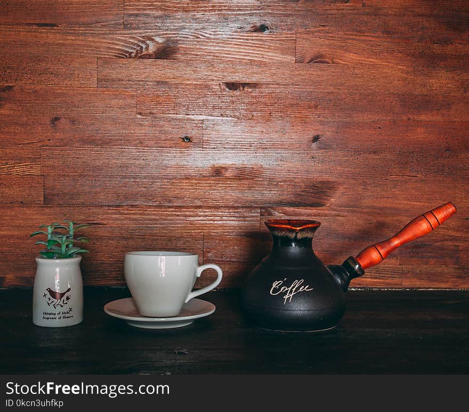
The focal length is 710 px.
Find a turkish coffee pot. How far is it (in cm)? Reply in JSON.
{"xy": [313, 281], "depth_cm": 90.5}
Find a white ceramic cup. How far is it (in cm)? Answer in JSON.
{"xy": [164, 281], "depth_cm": 90.2}
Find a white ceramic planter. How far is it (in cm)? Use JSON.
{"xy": [57, 293], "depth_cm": 90.8}
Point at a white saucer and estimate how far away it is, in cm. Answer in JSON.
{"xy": [158, 323], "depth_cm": 90.1}
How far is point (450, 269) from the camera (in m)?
1.188
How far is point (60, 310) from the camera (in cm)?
91.0
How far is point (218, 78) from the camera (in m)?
1.167
